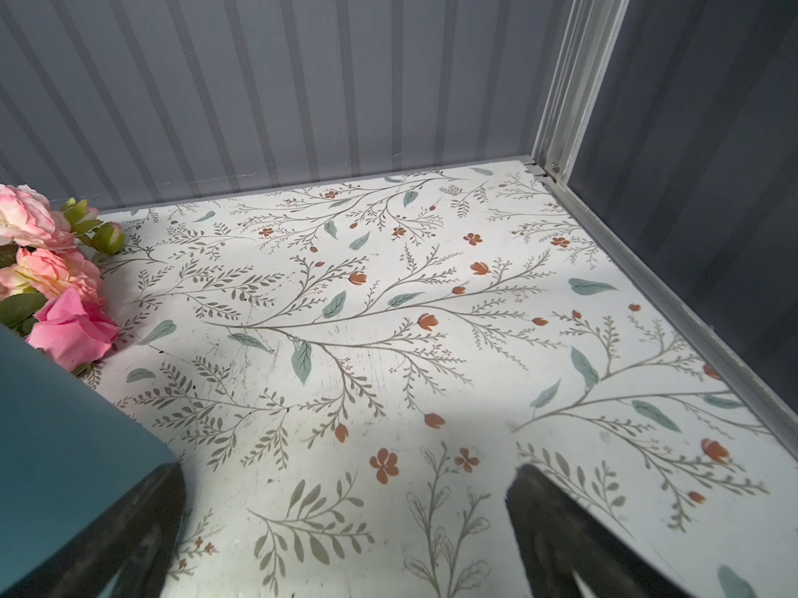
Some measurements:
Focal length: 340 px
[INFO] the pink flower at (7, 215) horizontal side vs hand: Left
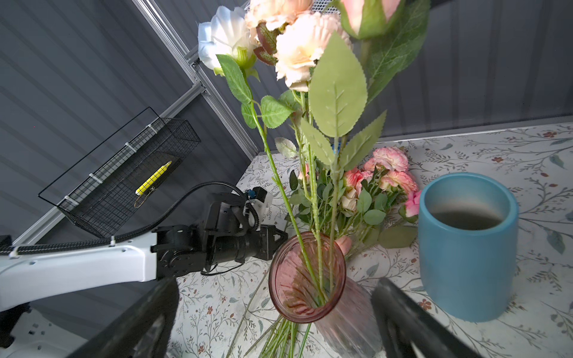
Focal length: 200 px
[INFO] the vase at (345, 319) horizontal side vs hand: Right
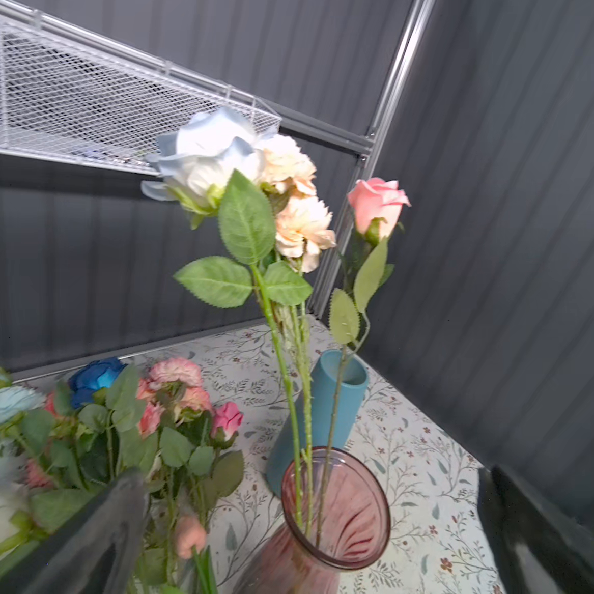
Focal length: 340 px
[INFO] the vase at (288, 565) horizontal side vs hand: Left
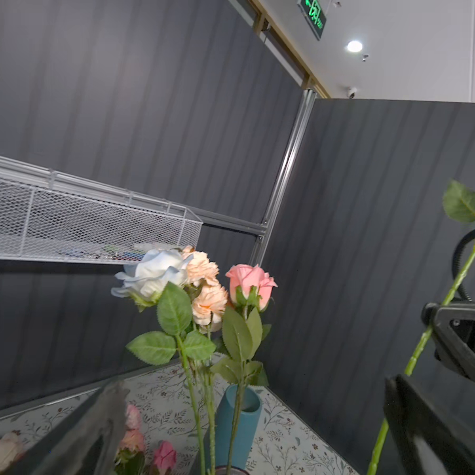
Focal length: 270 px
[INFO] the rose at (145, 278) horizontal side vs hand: Left
